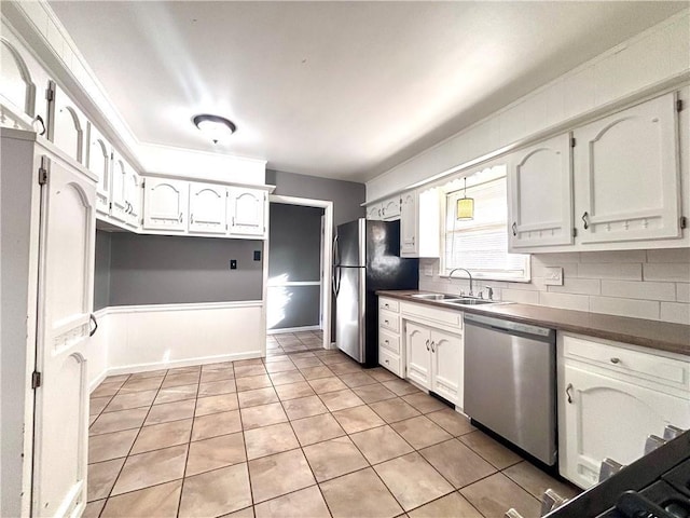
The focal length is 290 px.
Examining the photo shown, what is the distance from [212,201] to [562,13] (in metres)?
3.26

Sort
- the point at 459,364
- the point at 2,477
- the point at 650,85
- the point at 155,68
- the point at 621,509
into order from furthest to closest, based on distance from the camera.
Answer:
1. the point at 459,364
2. the point at 155,68
3. the point at 650,85
4. the point at 2,477
5. the point at 621,509

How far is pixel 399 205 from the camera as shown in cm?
359

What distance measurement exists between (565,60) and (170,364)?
444 centimetres

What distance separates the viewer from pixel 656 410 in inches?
49.7

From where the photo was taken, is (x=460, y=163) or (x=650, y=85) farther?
(x=460, y=163)

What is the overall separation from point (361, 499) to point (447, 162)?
9.01ft

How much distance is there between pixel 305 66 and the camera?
74.3 inches

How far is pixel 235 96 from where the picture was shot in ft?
7.29

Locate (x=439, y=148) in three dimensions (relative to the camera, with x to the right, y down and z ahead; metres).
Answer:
(0.97, -1.13, 2.99)

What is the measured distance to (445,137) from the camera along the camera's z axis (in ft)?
9.37

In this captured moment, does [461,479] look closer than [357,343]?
Yes

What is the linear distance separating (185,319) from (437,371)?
285 centimetres

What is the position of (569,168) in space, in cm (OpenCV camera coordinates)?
(141, -56, 183)

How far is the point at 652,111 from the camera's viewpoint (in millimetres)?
1483

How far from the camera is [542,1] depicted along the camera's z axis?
1.39 meters

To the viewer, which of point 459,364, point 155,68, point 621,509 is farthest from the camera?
point 459,364

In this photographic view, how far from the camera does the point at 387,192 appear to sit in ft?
12.6

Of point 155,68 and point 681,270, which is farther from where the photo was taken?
point 155,68

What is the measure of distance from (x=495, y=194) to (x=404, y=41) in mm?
1657

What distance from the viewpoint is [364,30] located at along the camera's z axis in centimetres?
159

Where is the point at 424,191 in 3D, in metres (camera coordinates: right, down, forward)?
(0.88, -0.75, 3.24)

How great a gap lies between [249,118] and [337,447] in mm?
2672
